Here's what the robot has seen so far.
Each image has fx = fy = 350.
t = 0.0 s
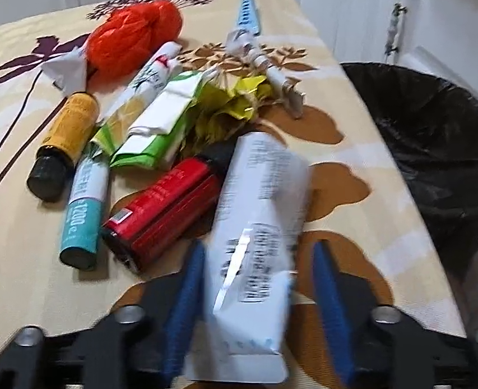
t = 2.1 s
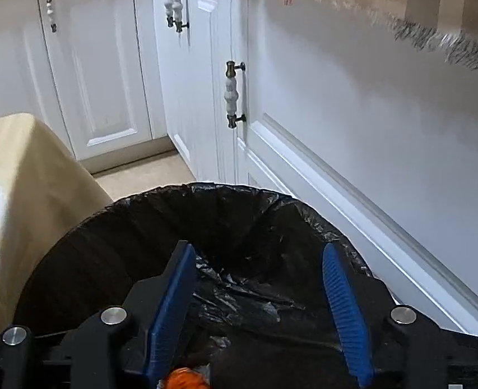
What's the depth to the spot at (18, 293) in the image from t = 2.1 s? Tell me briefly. Maybe 7.2 in.
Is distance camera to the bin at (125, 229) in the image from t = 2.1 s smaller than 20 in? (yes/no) Yes.
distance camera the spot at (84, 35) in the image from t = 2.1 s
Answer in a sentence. The depth is 35.2 in.
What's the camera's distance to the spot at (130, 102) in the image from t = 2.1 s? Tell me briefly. Around 43.7 in.
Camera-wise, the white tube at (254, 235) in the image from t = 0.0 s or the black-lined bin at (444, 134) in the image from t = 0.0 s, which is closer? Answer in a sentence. It's the white tube.
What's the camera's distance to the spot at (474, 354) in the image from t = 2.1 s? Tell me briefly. Depth: 2.5 in.
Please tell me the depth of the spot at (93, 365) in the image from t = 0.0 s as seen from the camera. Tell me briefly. Around 2.5 in.
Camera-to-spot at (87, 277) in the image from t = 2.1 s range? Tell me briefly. Around 11.1 in.
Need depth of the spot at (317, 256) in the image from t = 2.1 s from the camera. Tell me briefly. About 11.4 in.
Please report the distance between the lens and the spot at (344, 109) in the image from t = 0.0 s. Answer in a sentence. I'd estimate 8.2 in.
